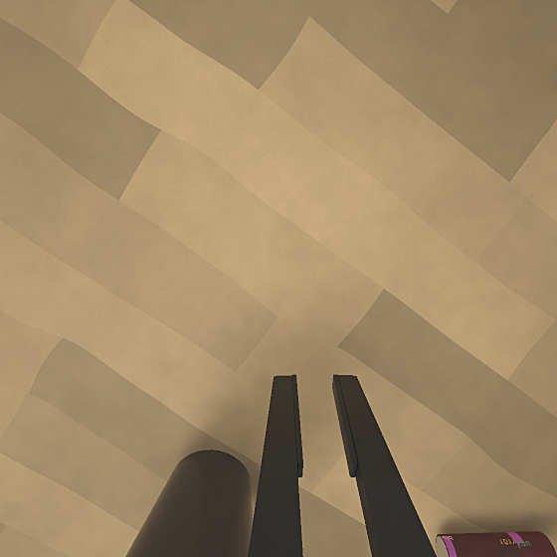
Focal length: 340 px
> distance camera the battery at pixel <494, 544>
A rough figure will do.
It's roughly 0.23m from the lens.
> What's the depth to the point at <71, 397>? A rough figure will do.
Estimated at 0.22m.
> How much more distant than the point at <16, 161> is the point at <204, 449>? A rough figure will do.
by 0.03m
> Roughly how much farther back than the point at <444, 65> is the point at <488, 369>? A rough figure will do.
0.03m farther.
> How far is the point at <71, 397> from the battery at pixel <494, 544>? A rough figure will do.
roughly 0.29m
> The point at <545, 83>: less than 0.3m from camera? Write 1 for yes and 0 for no.
1
